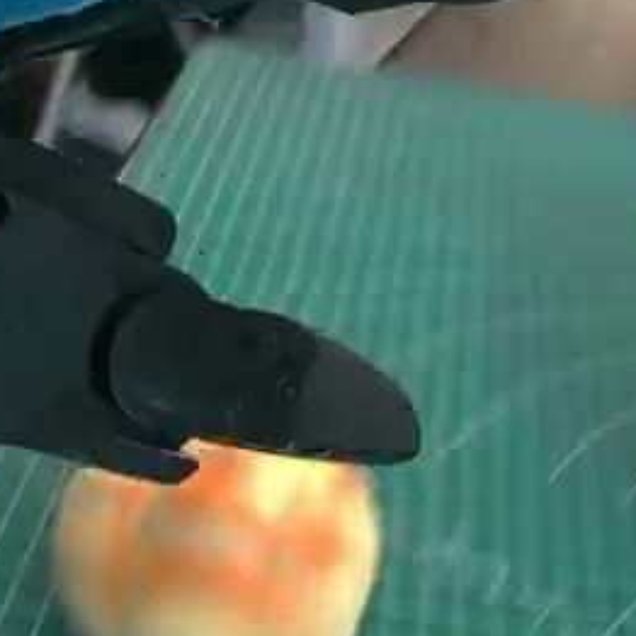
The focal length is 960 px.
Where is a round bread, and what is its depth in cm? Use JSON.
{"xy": [214, 588], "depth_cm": 20.2}
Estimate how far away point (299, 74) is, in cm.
45.2
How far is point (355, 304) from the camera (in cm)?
33.8
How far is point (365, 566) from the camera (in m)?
0.220
